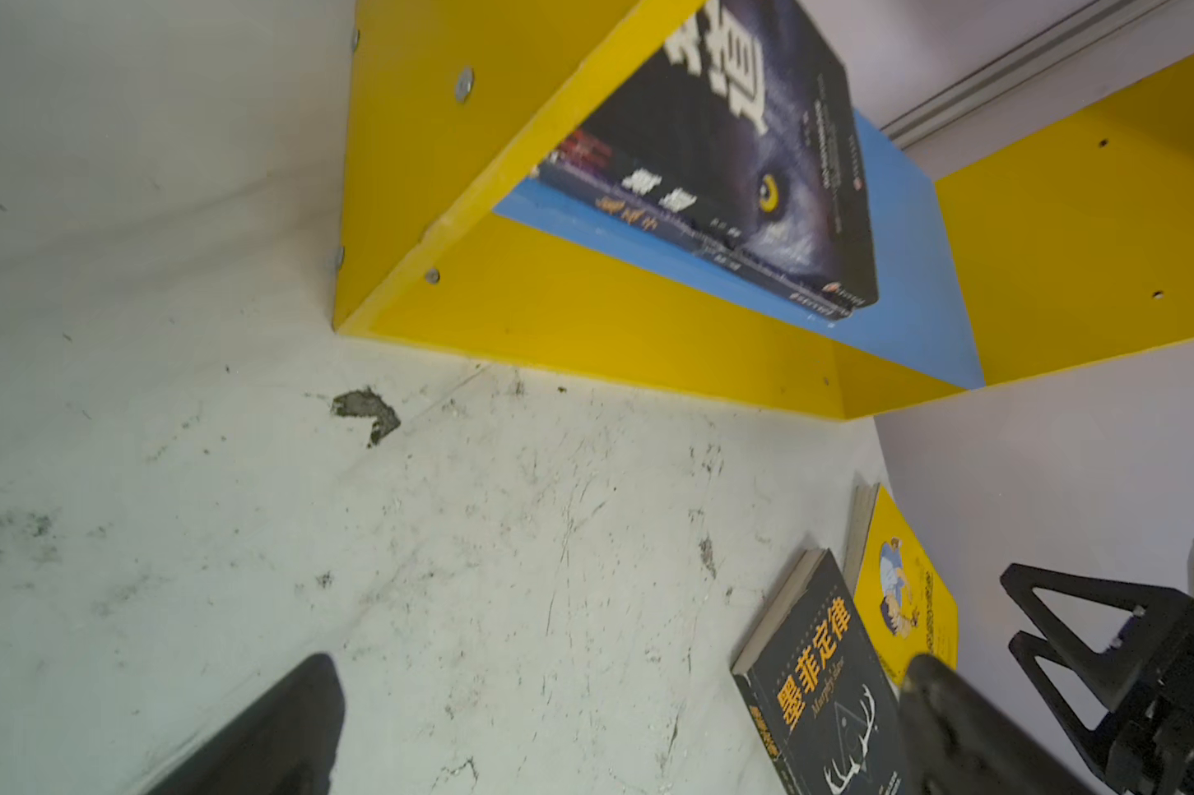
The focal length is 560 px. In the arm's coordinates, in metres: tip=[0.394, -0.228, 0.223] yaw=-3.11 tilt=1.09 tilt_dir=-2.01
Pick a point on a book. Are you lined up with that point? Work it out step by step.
Book: at (809, 673)
Where the gripper would land, going straight down: (304, 674)
Gap right in the picture ≈ 0.352 m
Gap up in the picture ≈ -0.007 m
Picture right, in the arm's axes = (cos(yaw), sin(yaw)) = (cos(-3.11), sin(-3.11)) = (-1.000, -0.032)
Picture up, in the arm's axes = (-sin(yaw), cos(yaw)) = (0.032, -1.000)
Move = gap right · picture right + gap up · picture up = 0.352 · (-1.000, -0.032) + (-0.007) · (0.032, -1.000) = (-0.352, -0.004) m
New position = tip + move = (0.394, -0.228) + (-0.352, -0.004) = (0.042, -0.232) m
Length of the move = √((-0.352)² + (-0.004)²) = 0.352 m
Lined up (within 0.02 m)? 0.352 ≥ 0.02, so no
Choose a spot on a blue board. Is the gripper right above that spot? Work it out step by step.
Blue board: at (913, 330)
Where the gripper would land, going straight down: (304, 674)
Gap right in the picture ≈ 0.338 m
Gap up in the picture ≈ 0.212 m
Picture right, in the arm's axes = (cos(yaw), sin(yaw)) = (cos(-3.11), sin(-3.11)) = (-1.000, -0.032)
Picture up, in the arm's axes = (-sin(yaw), cos(yaw)) = (0.032, -1.000)
Move = gap right · picture right + gap up · picture up = 0.338 · (-1.000, -0.032) + 0.212 · (0.032, -1.000) = (-0.331, -0.223) m
New position = tip + move = (0.394, -0.228) + (-0.331, -0.223) = (0.063, -0.451) m
Length of the move = √((-0.331)² + (-0.223)²) = 0.399 m
Lined up (within 0.02 m)? 0.399 ≥ 0.02, so no
